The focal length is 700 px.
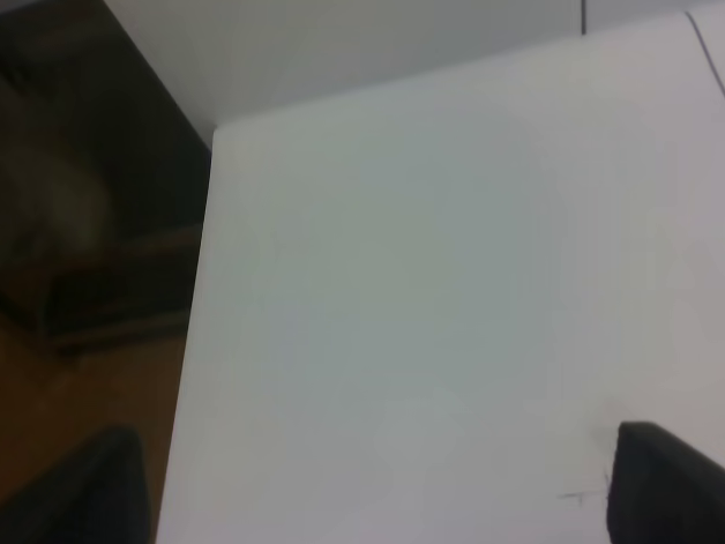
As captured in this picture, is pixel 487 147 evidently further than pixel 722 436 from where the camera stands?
Yes

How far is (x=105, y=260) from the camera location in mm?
1673

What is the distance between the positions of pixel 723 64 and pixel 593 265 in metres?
0.219

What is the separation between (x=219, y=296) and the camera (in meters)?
0.610

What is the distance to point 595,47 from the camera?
643 mm

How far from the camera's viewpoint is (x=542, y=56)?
2.162 feet

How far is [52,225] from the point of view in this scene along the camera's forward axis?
157.1 centimetres

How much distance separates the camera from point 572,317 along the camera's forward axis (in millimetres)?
506

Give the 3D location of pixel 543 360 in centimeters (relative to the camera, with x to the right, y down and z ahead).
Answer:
(12.7, 6.2, 49.5)

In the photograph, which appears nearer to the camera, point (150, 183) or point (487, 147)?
point (487, 147)

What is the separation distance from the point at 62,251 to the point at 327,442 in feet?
4.324

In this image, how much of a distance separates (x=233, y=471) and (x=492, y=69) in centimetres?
42.7

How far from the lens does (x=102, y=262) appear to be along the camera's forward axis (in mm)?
1677

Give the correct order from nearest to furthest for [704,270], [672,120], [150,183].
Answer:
[704,270]
[672,120]
[150,183]

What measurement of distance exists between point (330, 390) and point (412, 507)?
10.8cm

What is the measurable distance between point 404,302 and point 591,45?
306mm

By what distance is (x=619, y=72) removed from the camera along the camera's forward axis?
615 millimetres

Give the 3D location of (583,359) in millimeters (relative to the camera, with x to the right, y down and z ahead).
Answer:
(152, 60, 487)

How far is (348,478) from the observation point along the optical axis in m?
0.492

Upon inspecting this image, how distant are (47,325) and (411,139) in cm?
132.2

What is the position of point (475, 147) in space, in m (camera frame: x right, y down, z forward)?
(0.098, -0.109, 0.614)

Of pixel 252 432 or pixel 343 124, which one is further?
pixel 343 124

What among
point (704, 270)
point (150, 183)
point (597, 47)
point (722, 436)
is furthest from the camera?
point (150, 183)
